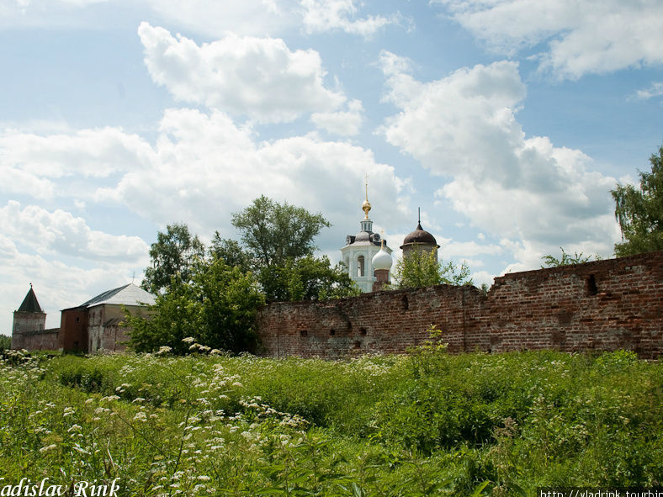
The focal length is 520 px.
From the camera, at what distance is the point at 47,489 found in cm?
342

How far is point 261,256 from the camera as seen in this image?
34.2 metres

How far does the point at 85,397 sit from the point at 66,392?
0.90 feet

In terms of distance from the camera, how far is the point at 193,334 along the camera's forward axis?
18.4 meters

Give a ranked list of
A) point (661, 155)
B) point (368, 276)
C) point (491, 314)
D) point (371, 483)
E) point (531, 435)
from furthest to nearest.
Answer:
point (368, 276) → point (661, 155) → point (491, 314) → point (531, 435) → point (371, 483)

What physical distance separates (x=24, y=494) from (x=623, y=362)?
25.5 ft

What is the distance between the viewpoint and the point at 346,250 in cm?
5203

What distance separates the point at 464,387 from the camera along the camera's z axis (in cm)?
646

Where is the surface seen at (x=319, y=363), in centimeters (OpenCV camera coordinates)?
(-28, 259, 1155)

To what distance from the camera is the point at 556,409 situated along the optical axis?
5.64 meters

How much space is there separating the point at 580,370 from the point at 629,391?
1848 mm

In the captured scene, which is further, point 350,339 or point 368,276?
point 368,276

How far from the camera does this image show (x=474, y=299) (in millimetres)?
11219

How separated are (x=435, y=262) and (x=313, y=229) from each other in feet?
27.5

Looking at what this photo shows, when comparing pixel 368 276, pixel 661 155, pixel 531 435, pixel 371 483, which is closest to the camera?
pixel 371 483

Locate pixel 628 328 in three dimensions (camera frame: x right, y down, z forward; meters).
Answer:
(5.00, 1.35, 8.83)

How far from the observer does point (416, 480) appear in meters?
3.67

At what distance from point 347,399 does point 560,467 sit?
3.58 meters

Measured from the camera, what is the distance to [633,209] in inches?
1017

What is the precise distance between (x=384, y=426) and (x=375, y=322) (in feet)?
23.9

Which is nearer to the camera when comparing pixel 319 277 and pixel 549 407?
pixel 549 407

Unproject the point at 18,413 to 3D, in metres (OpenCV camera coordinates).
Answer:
(-3.42, 1.81, 5.54)

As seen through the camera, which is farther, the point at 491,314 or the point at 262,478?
the point at 491,314
